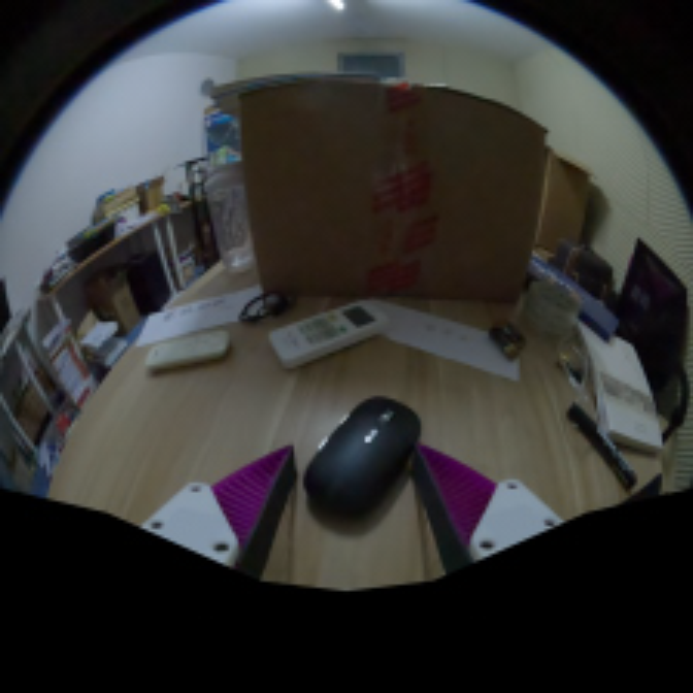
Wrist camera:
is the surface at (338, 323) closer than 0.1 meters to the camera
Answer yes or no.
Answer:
no
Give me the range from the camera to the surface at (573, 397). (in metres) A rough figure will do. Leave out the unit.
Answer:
0.22
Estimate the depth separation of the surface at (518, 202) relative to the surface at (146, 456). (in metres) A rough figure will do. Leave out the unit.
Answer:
0.08
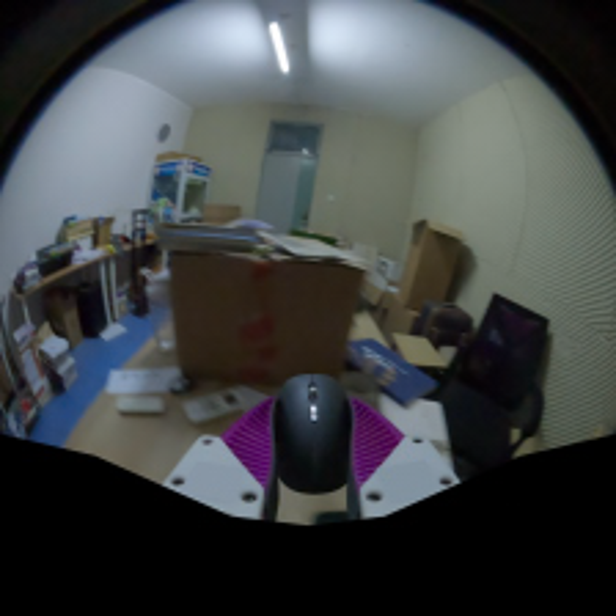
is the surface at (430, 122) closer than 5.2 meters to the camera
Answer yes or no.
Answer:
yes
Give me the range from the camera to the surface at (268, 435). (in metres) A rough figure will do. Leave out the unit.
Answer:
0.10
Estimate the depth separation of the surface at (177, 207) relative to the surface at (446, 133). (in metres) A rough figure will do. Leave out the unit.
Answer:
0.79
